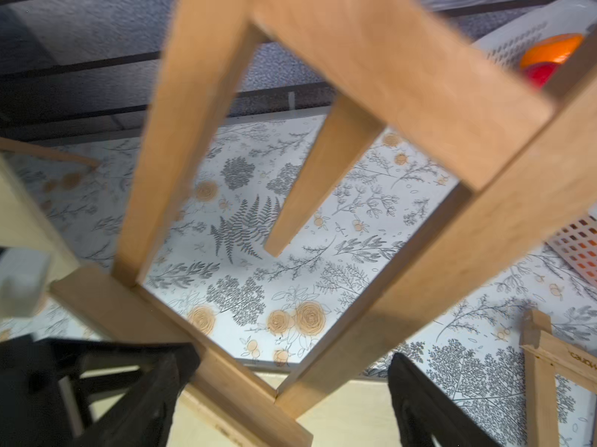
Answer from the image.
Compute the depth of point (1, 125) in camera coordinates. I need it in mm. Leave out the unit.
461
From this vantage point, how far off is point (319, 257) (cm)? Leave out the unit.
36.2
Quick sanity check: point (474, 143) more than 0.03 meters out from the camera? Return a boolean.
True
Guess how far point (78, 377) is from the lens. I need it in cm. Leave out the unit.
10.3
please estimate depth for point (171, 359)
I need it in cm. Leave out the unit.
8.8
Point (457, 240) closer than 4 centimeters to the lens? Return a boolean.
False
